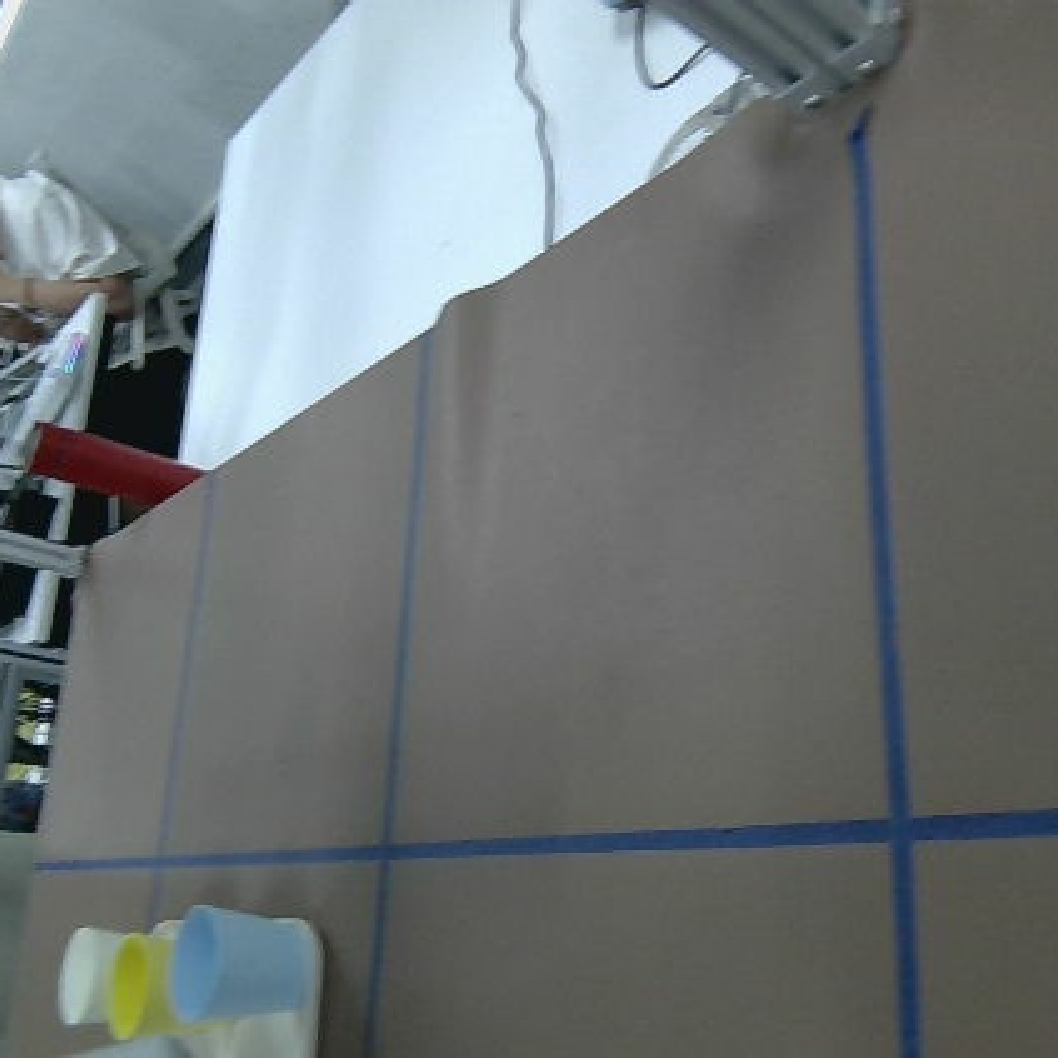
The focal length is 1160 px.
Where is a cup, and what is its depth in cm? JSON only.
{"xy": [243, 964], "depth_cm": 76.3}
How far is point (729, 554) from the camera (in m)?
0.587
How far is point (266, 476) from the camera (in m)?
1.086
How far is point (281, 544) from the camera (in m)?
1.027
